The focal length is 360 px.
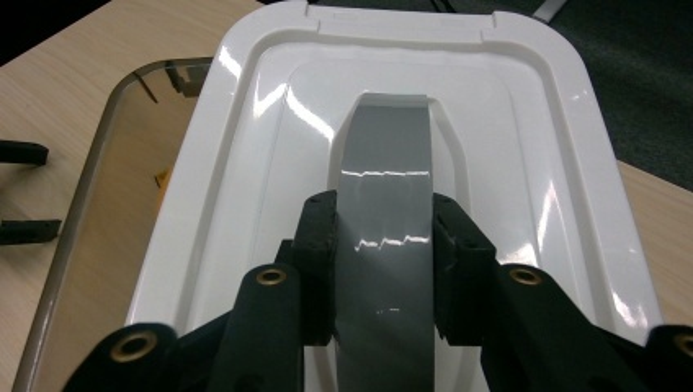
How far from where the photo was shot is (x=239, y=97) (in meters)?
0.159

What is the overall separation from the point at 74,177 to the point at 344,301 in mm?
397

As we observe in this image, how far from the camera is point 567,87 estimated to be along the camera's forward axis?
0.157m

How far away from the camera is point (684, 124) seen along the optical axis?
1.150 meters

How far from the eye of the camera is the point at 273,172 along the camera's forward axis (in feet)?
0.454

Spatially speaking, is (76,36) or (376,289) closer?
(376,289)

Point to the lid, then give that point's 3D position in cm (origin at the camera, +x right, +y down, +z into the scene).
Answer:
(523,139), at (7.7, -2.5, 15.2)

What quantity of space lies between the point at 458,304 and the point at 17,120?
1.732ft

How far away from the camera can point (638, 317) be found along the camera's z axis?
0.098m

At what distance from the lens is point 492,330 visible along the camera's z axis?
0.236 feet

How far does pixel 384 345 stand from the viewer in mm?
81

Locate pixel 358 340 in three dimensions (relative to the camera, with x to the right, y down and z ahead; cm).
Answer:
(0.3, 3.3, 8.2)

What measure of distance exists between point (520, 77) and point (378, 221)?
0.419ft

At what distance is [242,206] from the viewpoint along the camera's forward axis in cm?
12.9

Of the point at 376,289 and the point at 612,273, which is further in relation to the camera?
the point at 612,273

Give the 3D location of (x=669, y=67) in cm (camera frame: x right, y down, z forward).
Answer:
(117.4, -46.9, 127.7)

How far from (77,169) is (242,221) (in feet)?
1.128

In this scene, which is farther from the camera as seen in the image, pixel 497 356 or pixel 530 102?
pixel 530 102
